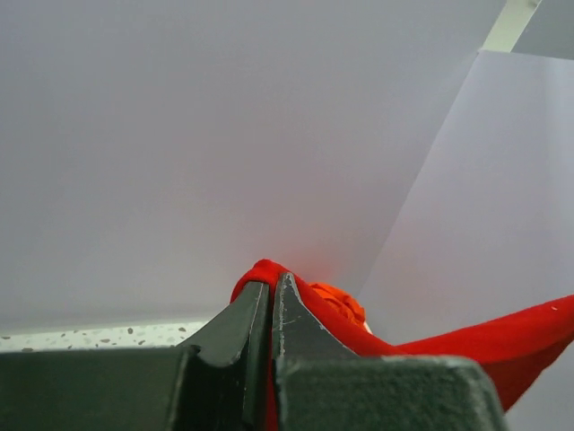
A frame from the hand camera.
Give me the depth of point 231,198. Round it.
86 cm
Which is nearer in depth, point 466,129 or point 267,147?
Point 267,147
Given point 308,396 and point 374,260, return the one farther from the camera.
Point 374,260
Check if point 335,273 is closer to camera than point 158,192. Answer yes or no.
No
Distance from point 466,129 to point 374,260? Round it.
51 cm
